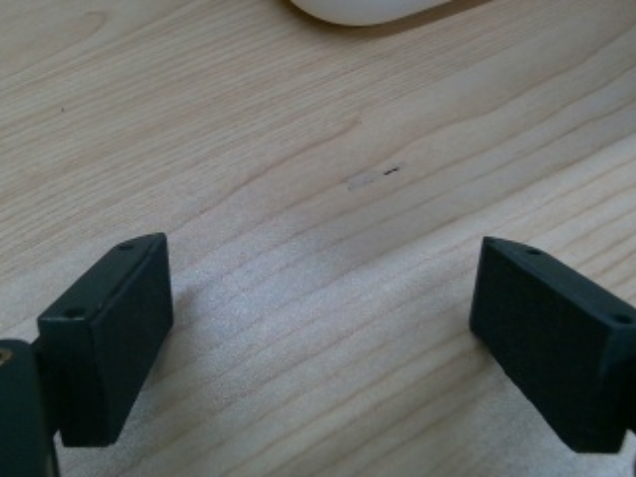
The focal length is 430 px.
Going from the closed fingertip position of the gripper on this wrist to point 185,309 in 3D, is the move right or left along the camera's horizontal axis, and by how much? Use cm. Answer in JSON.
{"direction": "left", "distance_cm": 3.2}

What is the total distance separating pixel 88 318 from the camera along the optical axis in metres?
0.058

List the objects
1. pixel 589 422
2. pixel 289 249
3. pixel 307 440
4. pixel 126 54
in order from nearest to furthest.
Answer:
pixel 589 422, pixel 307 440, pixel 289 249, pixel 126 54

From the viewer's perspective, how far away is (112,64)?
14.1 centimetres

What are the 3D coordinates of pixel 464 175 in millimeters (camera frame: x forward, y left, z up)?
(130, -42, 18)

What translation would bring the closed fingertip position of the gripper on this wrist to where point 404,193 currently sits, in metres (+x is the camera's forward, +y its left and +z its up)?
(0.011, -0.025, 0.020)

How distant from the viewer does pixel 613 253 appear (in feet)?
0.396

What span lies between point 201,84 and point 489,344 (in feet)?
0.375

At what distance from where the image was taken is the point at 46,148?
0.402 ft

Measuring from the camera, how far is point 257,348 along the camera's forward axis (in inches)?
3.95

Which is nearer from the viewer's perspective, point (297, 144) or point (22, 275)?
point (22, 275)

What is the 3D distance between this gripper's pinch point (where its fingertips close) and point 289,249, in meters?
0.009

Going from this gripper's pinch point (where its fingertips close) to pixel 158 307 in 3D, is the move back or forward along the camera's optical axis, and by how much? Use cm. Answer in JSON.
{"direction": "back", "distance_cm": 3.1}

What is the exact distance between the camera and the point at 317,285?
109mm

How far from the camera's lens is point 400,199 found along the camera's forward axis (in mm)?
124

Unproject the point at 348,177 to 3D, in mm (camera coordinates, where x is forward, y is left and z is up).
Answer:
(126, -9, 18)

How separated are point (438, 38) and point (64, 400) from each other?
160 mm

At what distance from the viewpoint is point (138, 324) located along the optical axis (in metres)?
0.074

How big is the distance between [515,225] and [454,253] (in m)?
0.020

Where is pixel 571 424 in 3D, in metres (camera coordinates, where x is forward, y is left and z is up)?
(0.067, -0.037, -0.028)

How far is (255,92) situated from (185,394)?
9.5 centimetres

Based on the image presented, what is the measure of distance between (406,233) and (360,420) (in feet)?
0.162

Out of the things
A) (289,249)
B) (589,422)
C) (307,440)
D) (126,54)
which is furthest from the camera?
(126,54)

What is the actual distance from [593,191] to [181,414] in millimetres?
126

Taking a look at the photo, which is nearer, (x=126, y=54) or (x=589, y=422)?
(x=589, y=422)

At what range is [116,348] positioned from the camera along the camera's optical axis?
0.213 feet

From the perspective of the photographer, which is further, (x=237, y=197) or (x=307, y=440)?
(x=237, y=197)
